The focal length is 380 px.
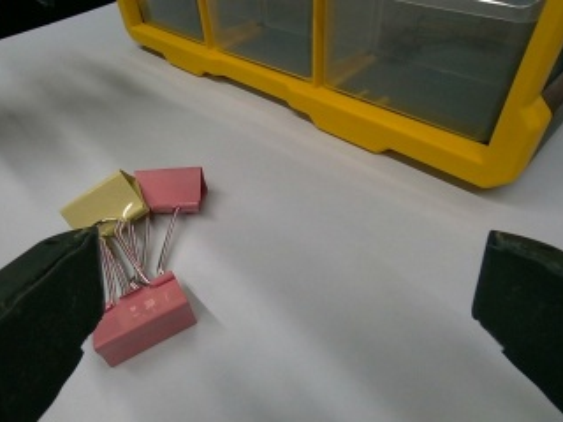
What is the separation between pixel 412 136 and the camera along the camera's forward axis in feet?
0.742

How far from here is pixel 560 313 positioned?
70mm

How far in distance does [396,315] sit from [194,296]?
0.308 ft

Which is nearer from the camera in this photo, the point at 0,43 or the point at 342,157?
the point at 342,157

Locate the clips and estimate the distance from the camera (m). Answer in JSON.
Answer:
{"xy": [136, 255], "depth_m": 0.196}

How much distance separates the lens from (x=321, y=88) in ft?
0.879

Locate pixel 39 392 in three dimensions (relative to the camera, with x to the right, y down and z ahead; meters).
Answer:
(-0.041, 0.031, 0.061)

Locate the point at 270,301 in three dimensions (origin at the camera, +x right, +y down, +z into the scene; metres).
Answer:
(-0.006, 0.043, 0.180)

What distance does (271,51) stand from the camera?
285mm

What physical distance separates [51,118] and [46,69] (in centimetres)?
11.9

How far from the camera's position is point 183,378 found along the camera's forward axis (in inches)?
6.16

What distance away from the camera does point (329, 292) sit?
182 mm

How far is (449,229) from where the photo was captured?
0.672 ft

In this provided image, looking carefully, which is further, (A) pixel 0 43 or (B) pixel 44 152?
(A) pixel 0 43

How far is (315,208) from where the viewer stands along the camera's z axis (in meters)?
0.221

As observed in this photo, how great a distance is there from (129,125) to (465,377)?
0.276m

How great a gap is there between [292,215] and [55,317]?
0.161 m

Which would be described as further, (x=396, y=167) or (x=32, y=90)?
(x=32, y=90)
